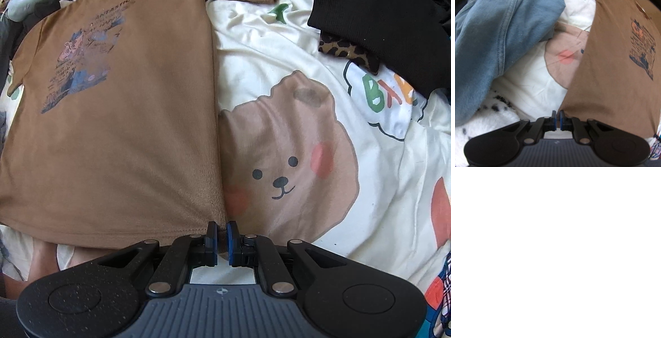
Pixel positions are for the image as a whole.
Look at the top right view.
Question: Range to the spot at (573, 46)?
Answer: 22 cm

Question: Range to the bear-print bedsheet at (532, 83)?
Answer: 22 cm

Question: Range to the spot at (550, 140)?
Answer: 6 cm

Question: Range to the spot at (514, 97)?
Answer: 21 cm

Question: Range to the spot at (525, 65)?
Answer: 21 cm

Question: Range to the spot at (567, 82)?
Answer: 23 cm

